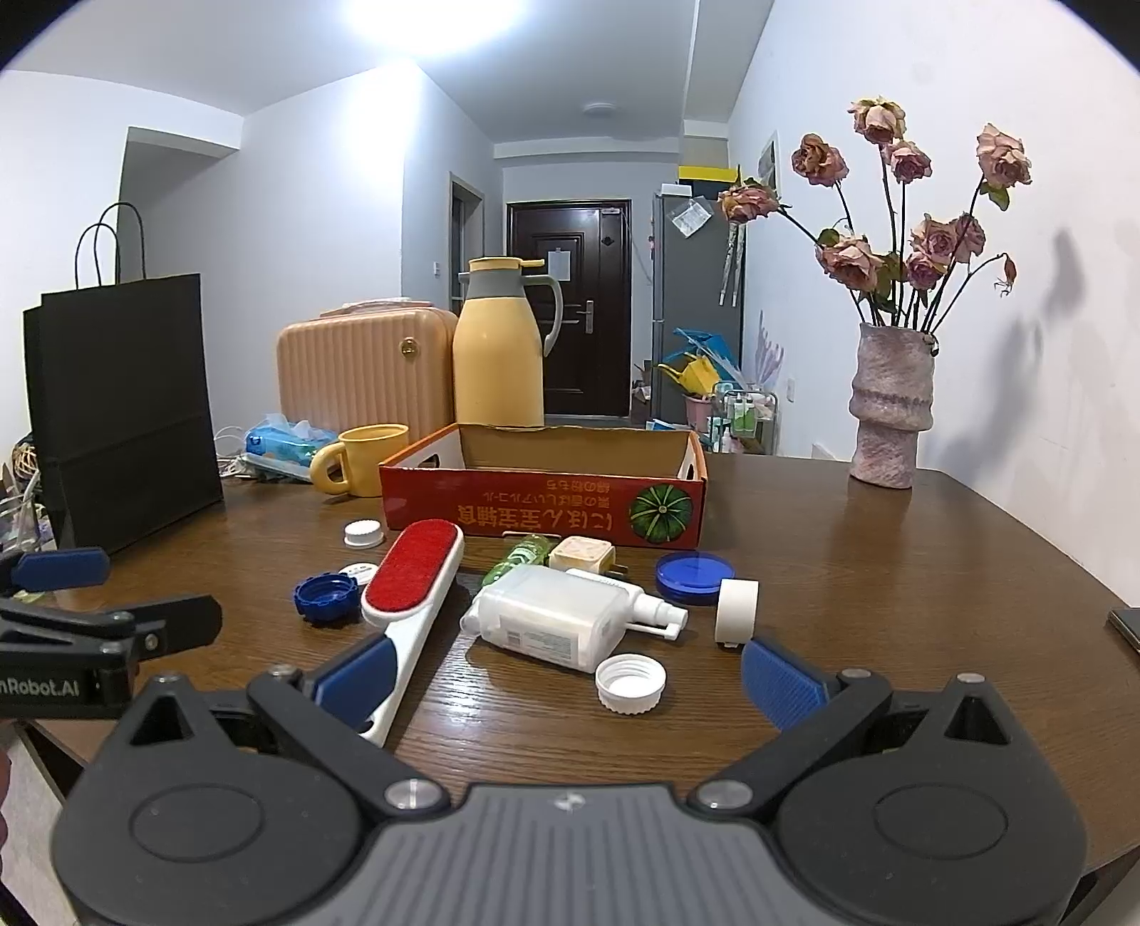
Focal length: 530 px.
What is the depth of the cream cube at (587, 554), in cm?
42.2
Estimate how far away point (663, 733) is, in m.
0.275
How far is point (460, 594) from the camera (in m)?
0.421
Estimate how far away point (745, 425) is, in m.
2.152
